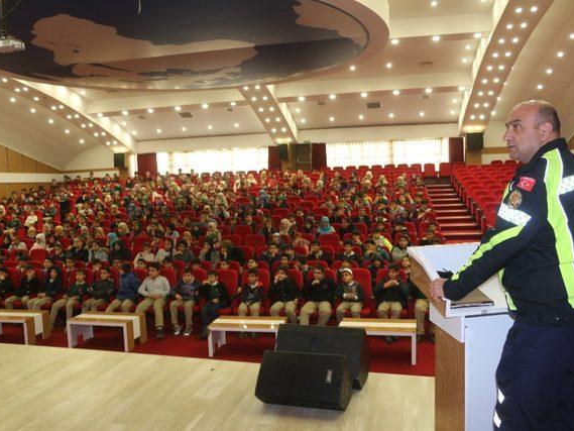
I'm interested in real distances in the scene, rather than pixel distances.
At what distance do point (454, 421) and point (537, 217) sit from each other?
100cm

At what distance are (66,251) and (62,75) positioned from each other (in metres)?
3.98

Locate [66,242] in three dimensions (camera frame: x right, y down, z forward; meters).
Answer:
(-4.48, 0.55, 10.03)

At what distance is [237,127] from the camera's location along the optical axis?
66.2 ft

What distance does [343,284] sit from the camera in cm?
614

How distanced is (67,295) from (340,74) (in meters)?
10.2

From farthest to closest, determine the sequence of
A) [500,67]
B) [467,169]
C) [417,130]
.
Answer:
[417,130] > [467,169] > [500,67]

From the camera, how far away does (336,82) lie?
1511cm

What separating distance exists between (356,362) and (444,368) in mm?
1053

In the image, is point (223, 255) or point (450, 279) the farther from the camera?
point (223, 255)

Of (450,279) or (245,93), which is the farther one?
(245,93)

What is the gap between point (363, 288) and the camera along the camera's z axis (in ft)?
20.7

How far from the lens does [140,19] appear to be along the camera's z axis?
808cm

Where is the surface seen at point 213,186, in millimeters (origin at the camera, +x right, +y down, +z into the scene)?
(-2260, -897, 15248)

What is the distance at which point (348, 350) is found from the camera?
10.6 feet

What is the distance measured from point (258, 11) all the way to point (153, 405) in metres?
6.49

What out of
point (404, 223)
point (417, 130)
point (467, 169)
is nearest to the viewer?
point (404, 223)

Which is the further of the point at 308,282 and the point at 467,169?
the point at 467,169

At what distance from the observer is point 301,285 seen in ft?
21.4

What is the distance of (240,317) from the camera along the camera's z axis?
5836mm

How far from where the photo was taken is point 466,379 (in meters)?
2.02

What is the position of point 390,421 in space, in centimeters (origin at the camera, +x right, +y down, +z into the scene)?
(60, 119, 289)

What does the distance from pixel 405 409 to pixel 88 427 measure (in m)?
1.90
